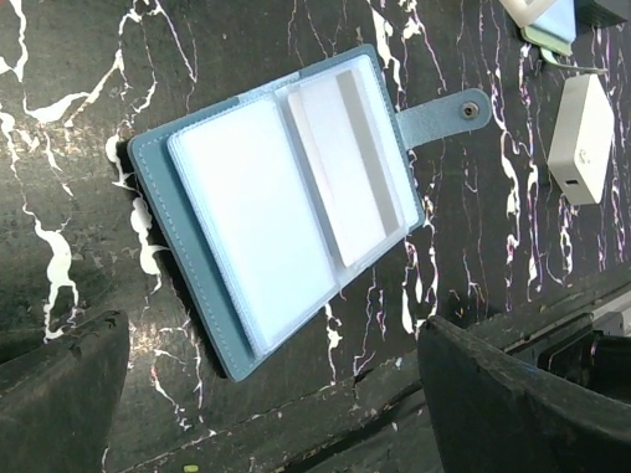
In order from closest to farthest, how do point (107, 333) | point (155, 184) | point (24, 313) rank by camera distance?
1. point (107, 333)
2. point (24, 313)
3. point (155, 184)

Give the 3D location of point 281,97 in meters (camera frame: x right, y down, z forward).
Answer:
(-0.015, -0.060, 0.236)

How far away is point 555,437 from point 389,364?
229mm

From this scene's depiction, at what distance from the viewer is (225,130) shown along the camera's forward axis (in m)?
0.21

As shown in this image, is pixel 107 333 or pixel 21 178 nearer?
pixel 107 333

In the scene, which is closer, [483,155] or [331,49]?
[331,49]

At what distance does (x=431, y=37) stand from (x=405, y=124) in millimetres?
73

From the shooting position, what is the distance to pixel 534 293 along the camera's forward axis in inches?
17.57

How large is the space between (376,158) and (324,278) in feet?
0.24

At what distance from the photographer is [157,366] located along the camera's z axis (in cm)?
19.6

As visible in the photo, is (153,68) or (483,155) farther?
(483,155)

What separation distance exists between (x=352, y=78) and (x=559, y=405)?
0.21 m

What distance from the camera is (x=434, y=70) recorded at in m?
0.35

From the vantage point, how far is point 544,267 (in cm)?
46.2

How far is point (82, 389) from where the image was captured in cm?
11.2

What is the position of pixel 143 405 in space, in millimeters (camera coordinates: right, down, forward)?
(-63, 62, 191)

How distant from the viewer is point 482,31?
39.5 cm

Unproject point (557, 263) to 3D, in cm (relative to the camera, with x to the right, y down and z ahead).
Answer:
(21.0, 2.4, 48.0)

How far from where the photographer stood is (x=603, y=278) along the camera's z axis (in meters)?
0.58

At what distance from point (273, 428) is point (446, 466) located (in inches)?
5.05

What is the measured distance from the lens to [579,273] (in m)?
0.52

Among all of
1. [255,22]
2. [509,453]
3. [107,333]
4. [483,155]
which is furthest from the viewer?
[483,155]
